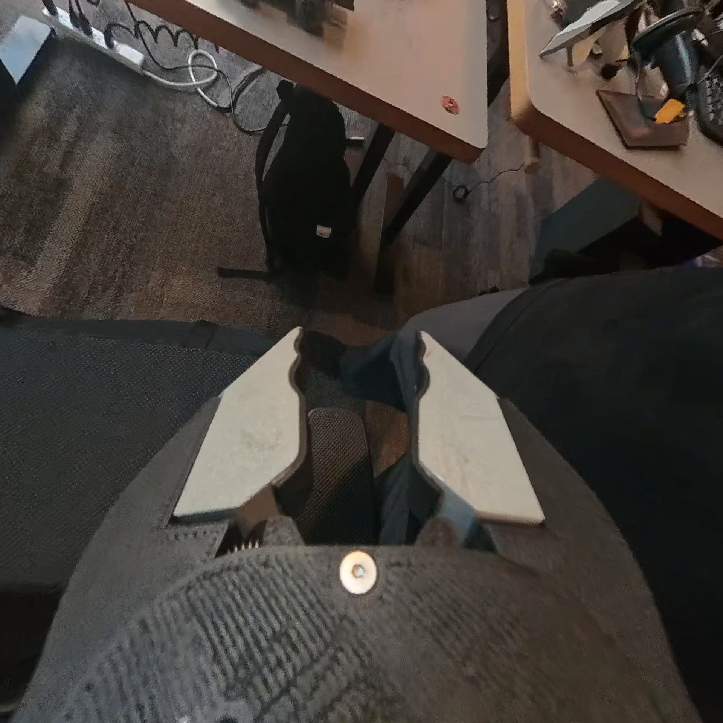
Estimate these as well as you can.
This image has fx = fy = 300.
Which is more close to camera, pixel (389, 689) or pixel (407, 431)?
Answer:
pixel (389, 689)
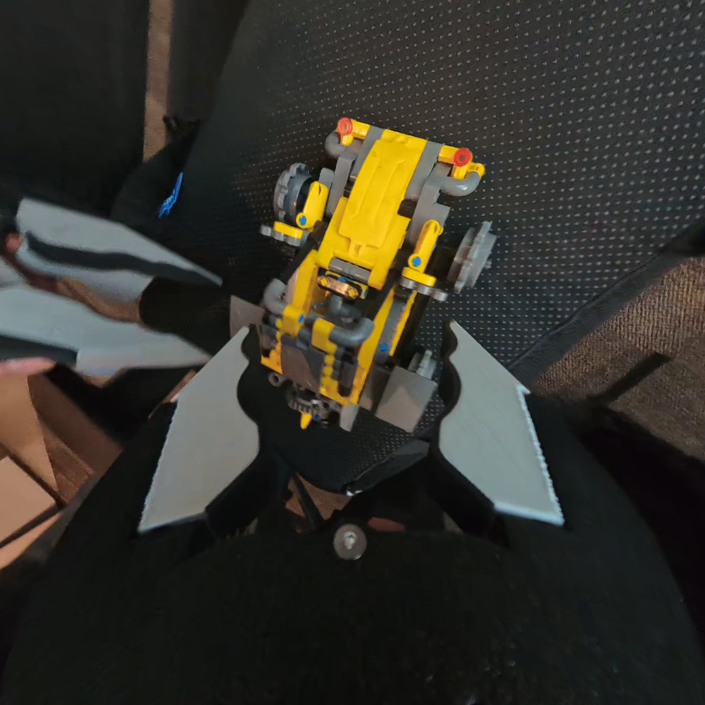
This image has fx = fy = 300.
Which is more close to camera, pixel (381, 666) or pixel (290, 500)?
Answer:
pixel (381, 666)
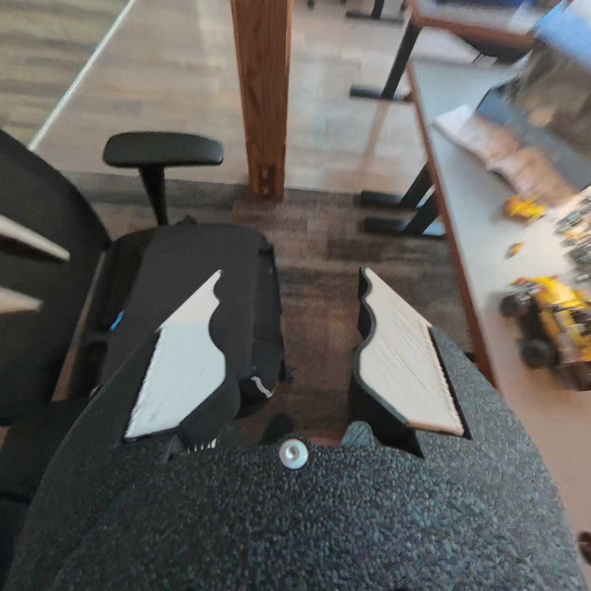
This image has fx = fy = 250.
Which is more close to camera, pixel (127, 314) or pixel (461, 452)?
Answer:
pixel (461, 452)
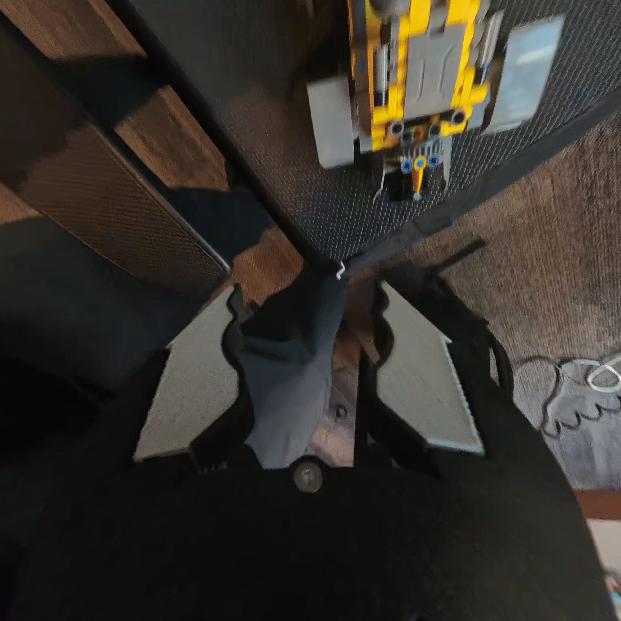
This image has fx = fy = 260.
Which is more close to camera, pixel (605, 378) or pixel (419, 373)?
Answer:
pixel (419, 373)
